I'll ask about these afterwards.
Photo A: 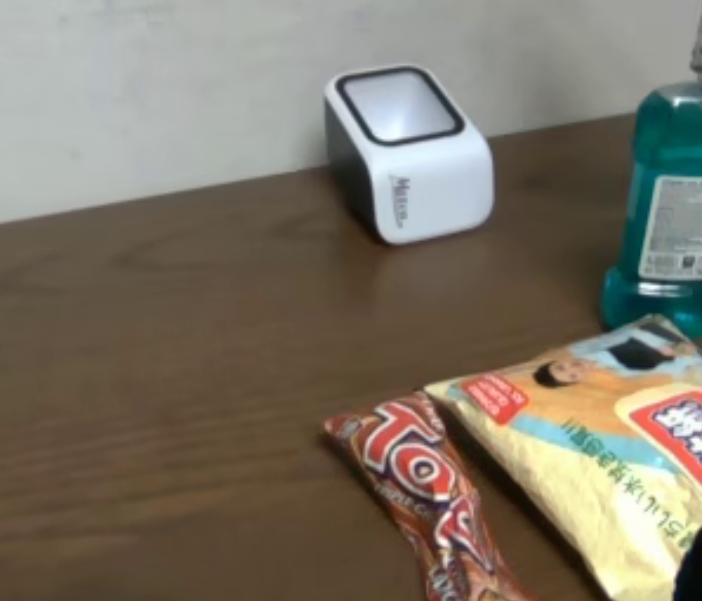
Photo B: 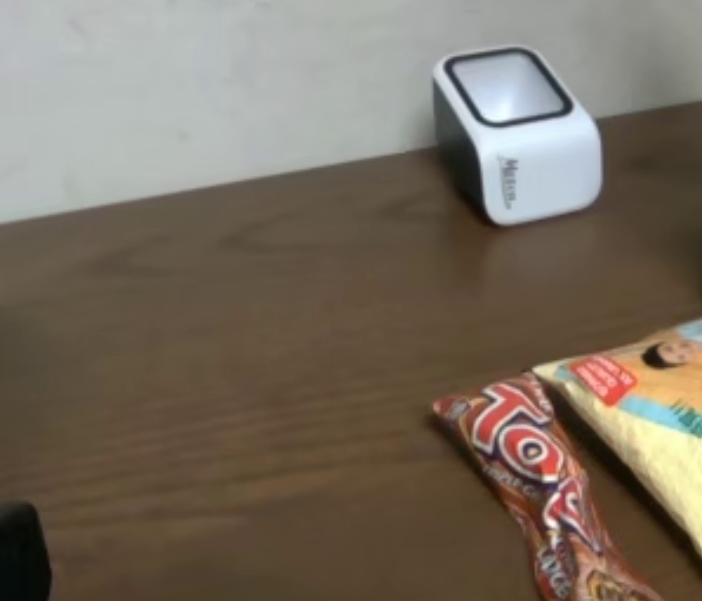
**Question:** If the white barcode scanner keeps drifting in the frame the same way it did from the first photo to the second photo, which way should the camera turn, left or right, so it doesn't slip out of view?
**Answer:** right

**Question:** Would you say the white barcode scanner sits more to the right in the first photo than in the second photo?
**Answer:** no

